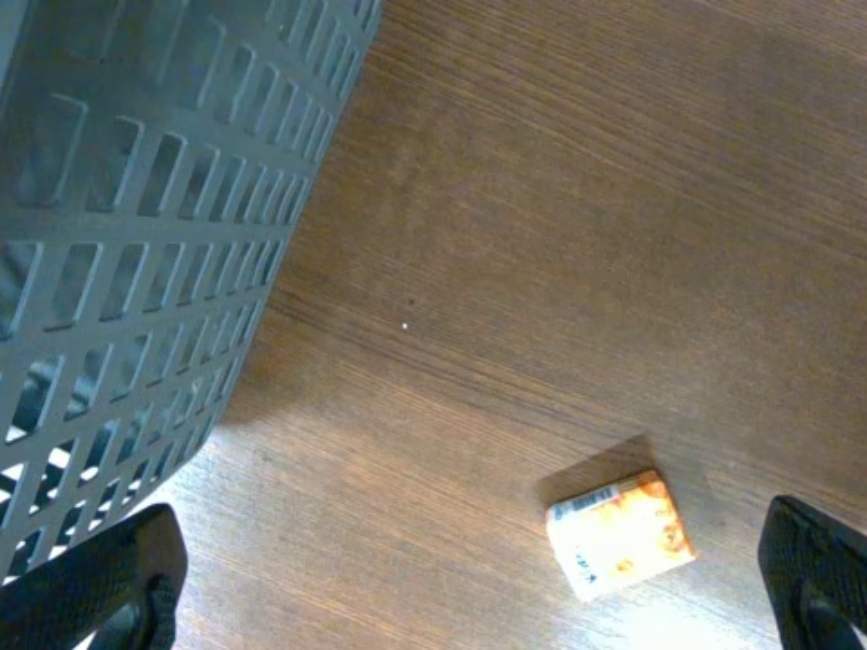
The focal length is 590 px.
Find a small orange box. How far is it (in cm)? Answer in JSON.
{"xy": [622, 535], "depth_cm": 35.0}
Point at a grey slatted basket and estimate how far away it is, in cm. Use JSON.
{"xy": [96, 235], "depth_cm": 16.3}
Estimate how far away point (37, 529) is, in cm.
20.5
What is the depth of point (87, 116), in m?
0.138
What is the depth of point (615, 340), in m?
0.363
